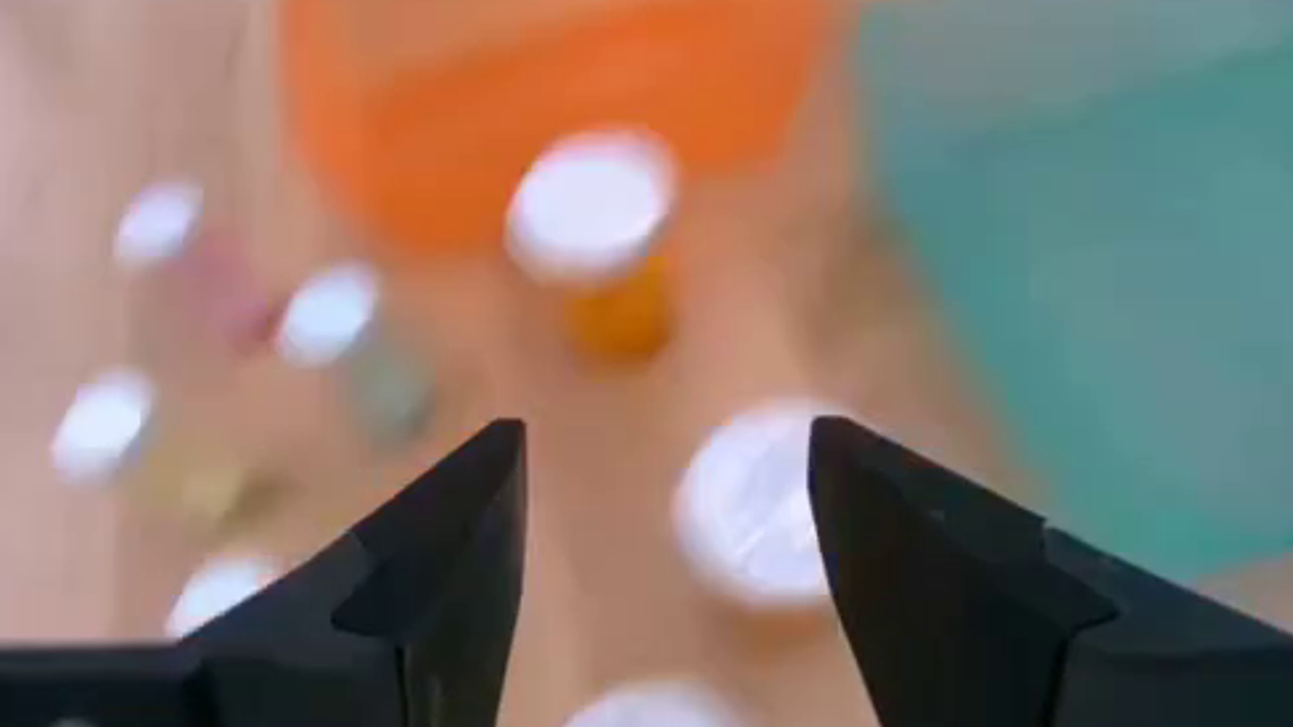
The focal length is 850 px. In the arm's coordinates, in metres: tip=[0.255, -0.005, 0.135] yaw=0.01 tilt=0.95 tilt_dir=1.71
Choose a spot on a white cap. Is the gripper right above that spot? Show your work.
White cap: pixel (752, 498)
Spot straight below the gripper: (744, 665)
Offset right in the picture ≈ 0.006 m
Offset up in the picture ≈ 0.025 m
Picture right, in the arm's axes = (cos(yaw), sin(yaw)) = (cos(0.01), sin(0.01)) = (1.000, 0.010)
Picture up, in the arm's axes = (-sin(yaw), cos(yaw)) = (-0.010, 1.000)
Move = offset right × picture right + offset up × picture up = 0.006 × (1.000, 0.010) + 0.025 × (-0.010, 1.000) = (0.006, 0.025) m
New position = tip + move = (0.255, -0.005) + (0.006, 0.025) = (0.261, 0.020) m
Distance to move = √(0.006² + 0.025²) = 0.026 m
Lined up (within 0.02 m)? 0.026 ≥ 0.02, so no
